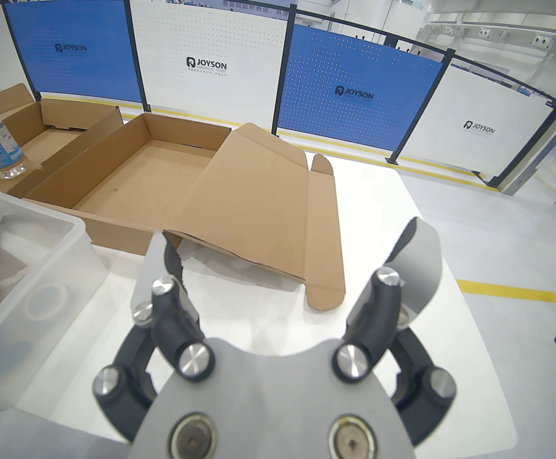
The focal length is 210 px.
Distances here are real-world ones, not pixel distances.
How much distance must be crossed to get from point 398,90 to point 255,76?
56.53 inches

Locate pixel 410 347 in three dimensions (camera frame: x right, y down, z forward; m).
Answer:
(0.050, 0.047, 0.074)

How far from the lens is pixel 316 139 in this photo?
8.140 feet

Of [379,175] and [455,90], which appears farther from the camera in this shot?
[455,90]

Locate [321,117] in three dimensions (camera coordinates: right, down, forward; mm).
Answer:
(497, -1134, 2273)

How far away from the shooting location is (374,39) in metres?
1.832

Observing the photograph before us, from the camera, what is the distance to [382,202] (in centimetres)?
48.1

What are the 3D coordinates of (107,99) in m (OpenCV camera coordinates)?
(-2.003, -1.425, 2.315)

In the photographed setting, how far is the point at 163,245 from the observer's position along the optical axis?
0.331 ft

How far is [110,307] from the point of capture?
0.801 feet

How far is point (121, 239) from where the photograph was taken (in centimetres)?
27.6

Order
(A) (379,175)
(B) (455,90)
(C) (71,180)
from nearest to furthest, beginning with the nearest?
(C) (71,180) → (A) (379,175) → (B) (455,90)

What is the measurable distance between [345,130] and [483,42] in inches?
84.74

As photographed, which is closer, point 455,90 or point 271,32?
point 271,32

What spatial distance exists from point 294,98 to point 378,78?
828mm

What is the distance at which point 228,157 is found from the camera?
15.69 inches

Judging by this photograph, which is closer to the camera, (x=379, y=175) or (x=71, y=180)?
(x=71, y=180)

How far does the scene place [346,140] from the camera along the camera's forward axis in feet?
7.989

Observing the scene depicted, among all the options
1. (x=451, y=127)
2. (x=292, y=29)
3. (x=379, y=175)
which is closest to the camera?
(x=379, y=175)

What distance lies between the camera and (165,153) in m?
0.476

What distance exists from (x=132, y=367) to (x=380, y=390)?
0.080m

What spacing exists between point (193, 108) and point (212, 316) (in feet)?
8.711

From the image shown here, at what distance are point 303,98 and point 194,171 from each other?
6.969 feet
